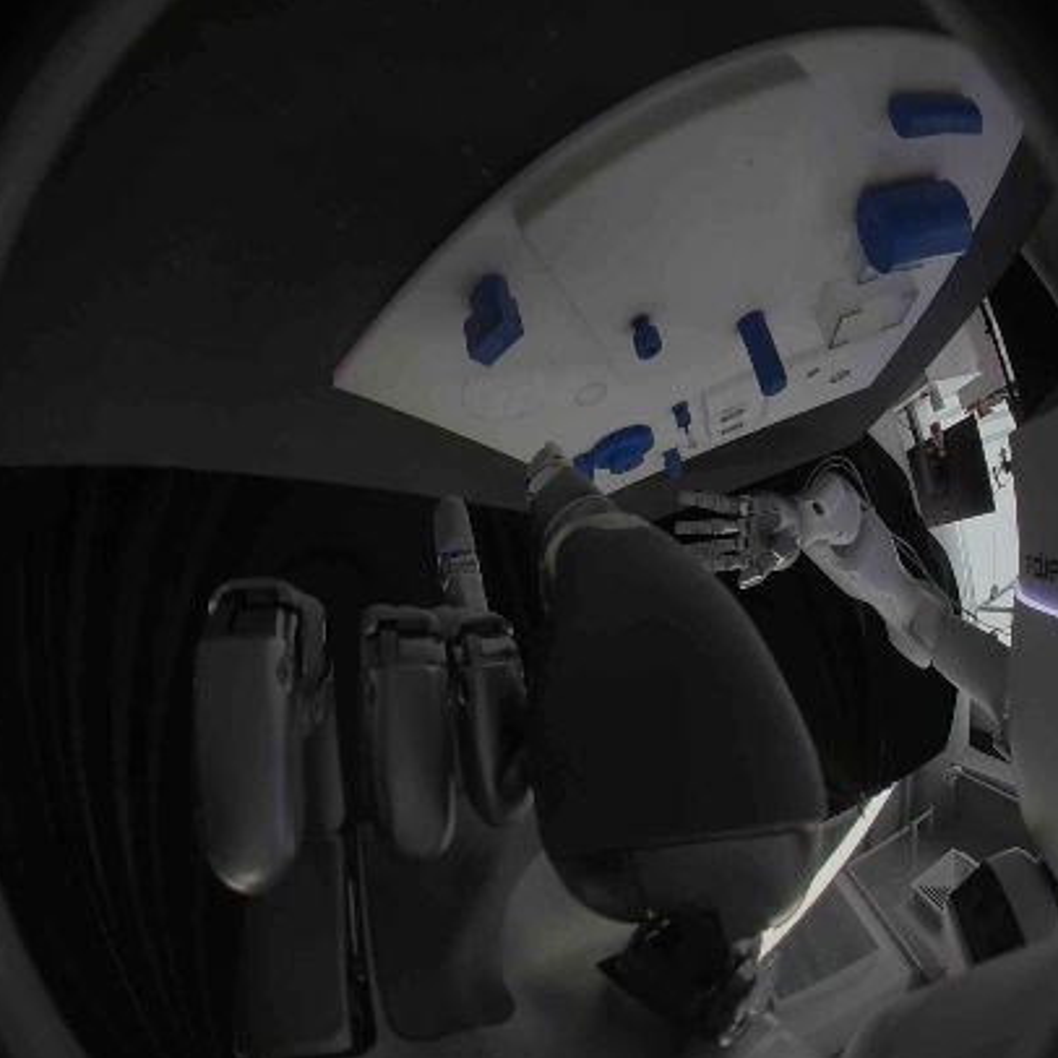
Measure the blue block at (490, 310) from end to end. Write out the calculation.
Actual size ≈ 3.0 cm
Edge pixels: (486, 277), (497, 357)
Apparent size = √((497 − 486)² + (357 − 277)²) = 81 px
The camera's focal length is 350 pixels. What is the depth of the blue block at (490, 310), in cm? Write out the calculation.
Distance from the camera = focal length × actual size ÷ apparent size = 350 × 3.0 ÷ 81 = 13.0 cm
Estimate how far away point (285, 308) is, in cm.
11.3
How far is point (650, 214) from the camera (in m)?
0.098
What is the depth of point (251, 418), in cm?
15.8
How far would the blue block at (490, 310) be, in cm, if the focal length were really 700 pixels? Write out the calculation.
Distance from the camera = focal length × actual size ÷ apparent size = 700 × 3.0 ÷ 81 = 25.9 cm
